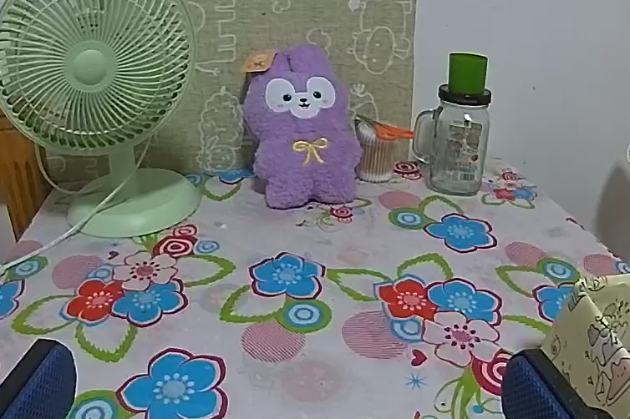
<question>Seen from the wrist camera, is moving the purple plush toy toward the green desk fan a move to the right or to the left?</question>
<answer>left</answer>
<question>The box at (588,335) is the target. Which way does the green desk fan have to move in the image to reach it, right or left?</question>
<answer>right</answer>
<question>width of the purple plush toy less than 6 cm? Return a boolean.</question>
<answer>False</answer>
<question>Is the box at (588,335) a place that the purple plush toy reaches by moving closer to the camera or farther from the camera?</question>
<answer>closer</answer>
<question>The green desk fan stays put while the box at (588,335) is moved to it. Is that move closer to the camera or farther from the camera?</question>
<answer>farther</answer>
